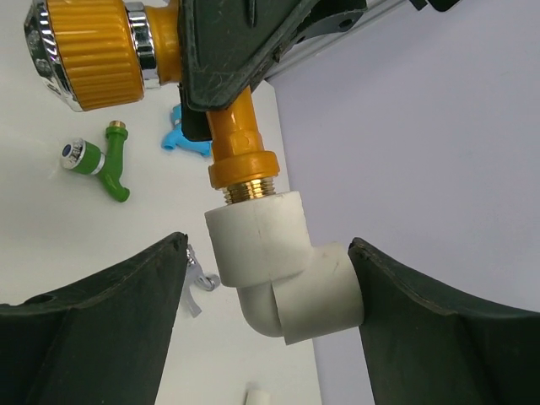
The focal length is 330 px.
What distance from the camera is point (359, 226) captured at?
2.249 feet

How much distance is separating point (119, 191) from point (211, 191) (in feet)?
0.60

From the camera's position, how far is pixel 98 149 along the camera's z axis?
1.236ft

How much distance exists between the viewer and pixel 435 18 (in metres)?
0.66

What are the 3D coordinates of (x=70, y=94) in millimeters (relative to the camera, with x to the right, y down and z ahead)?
(-66, -36, 108)

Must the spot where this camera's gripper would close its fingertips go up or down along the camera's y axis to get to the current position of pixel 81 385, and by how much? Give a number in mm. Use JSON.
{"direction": "down", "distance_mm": 22}

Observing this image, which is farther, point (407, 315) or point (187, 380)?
point (187, 380)

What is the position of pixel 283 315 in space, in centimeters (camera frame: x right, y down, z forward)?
(0.4, 3.8, 11.0)

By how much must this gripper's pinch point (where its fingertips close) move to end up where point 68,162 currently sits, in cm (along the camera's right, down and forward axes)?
(-22.0, -6.2, 21.0)

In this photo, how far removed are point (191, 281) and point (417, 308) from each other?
1.339 feet

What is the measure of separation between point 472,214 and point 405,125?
0.22 meters

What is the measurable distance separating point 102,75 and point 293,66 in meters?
0.83

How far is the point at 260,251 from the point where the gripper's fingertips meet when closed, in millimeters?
41

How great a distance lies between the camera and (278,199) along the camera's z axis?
0.11m

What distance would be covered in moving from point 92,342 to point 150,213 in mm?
402

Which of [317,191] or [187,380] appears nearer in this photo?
[187,380]

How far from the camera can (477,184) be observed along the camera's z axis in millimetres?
570

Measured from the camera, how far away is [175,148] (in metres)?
0.51

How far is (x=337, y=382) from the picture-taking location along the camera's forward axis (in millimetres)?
657

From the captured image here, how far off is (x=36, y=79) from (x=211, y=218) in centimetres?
38.9

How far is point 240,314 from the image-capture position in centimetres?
54.1

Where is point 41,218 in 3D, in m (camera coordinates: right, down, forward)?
(-0.239, 0.018, 0.341)

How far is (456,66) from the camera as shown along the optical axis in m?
0.62

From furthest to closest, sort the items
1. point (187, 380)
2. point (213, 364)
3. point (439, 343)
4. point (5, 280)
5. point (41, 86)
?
point (213, 364)
point (187, 380)
point (41, 86)
point (5, 280)
point (439, 343)

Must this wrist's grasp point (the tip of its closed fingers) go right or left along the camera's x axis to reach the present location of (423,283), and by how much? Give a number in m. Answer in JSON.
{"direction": "right", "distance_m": 0.045}

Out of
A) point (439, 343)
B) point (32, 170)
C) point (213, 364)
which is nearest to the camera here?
point (439, 343)

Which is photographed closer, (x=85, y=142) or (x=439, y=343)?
(x=439, y=343)
